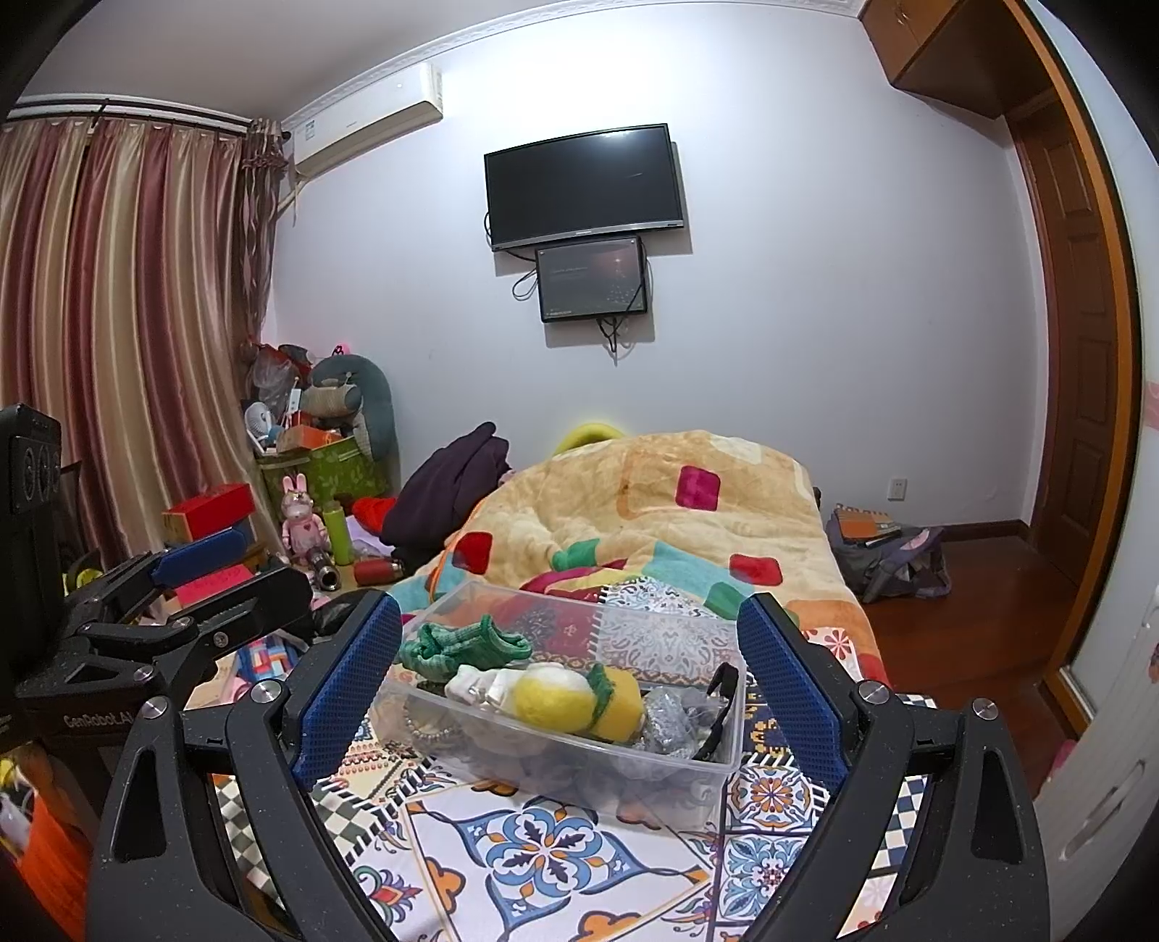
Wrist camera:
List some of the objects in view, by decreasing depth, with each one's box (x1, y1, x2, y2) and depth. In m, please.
- black television: [485, 124, 685, 250], 1.340 m
- gray backpack: [826, 513, 951, 603], 1.164 m
- green bottle: [322, 501, 354, 566], 1.112 m
- pink bunny toy: [281, 474, 328, 562], 1.111 m
- dark purple jacket: [381, 422, 509, 573], 1.004 m
- red box: [162, 483, 255, 545], 0.995 m
- patterned blanket: [390, 431, 887, 681], 0.780 m
- clear plastic bin: [369, 581, 745, 830], 0.409 m
- green scrunchie: [399, 615, 532, 683], 0.280 m
- yellow plush toy: [501, 662, 597, 733], 0.224 m

